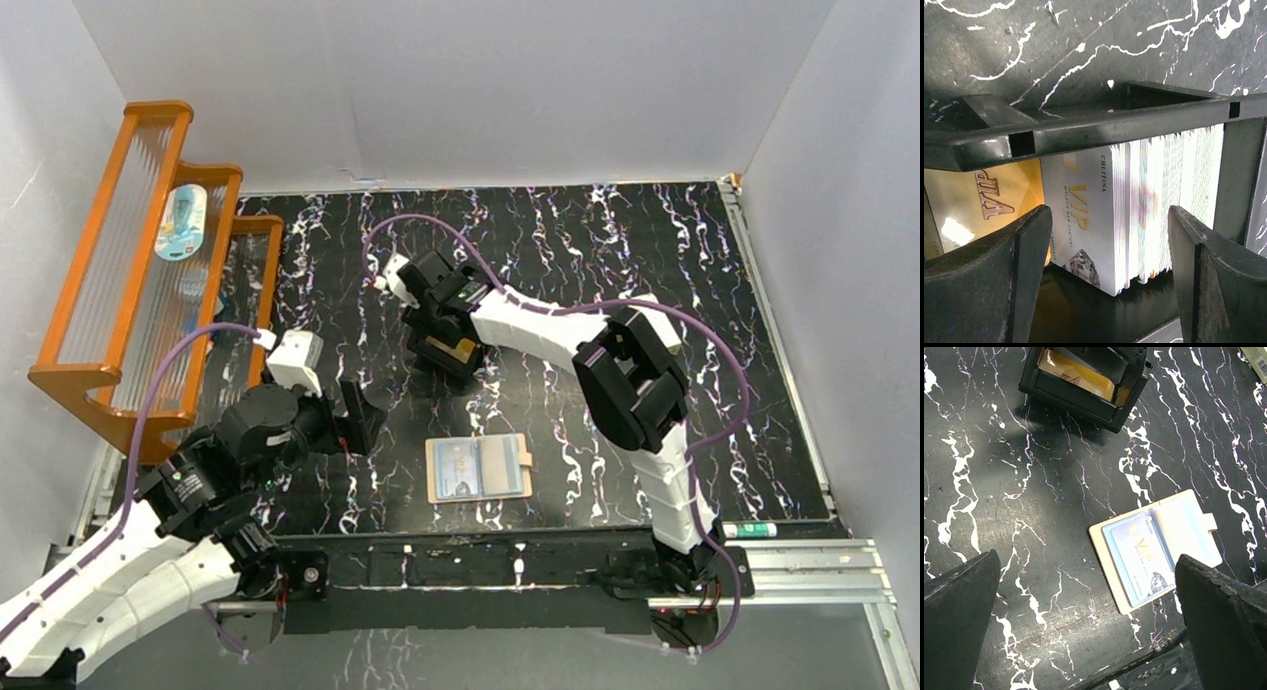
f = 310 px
Question: how far is the hand from the black tray near [1106, 126] at the finger tips
[centimeters] Round it.
Answer: 6

Question: Relative to the hand, does the cards near [1157, 208] fall on the left or right?
Answer: right

